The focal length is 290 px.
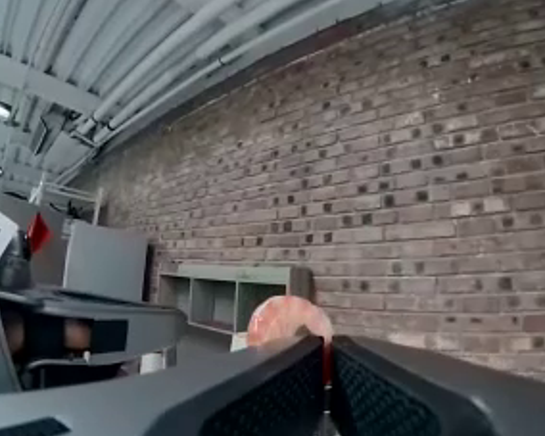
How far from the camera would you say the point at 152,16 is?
1.750 meters

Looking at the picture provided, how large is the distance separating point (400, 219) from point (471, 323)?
15.48 inches

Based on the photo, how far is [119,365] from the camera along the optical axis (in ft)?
0.551

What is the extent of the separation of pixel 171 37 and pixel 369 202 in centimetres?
142.3

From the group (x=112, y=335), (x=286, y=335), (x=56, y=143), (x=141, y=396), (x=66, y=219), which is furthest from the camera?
(x=56, y=143)

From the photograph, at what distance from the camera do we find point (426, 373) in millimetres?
70

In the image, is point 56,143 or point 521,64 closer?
point 521,64

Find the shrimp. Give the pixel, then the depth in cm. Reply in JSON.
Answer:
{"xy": [284, 323], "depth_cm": 12.0}

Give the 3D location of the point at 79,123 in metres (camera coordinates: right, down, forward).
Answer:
(-2.072, -0.946, 2.804)

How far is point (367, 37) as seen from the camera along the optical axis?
1.121 m

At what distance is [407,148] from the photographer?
0.917m

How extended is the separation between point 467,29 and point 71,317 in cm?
131.4

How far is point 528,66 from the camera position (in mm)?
653

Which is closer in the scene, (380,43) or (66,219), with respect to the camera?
(380,43)

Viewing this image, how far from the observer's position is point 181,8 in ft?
5.483

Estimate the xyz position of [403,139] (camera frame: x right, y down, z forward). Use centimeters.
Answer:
(46.0, -27.9, 93.2)

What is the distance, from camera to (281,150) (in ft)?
4.346

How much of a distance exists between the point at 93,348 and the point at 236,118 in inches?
63.37
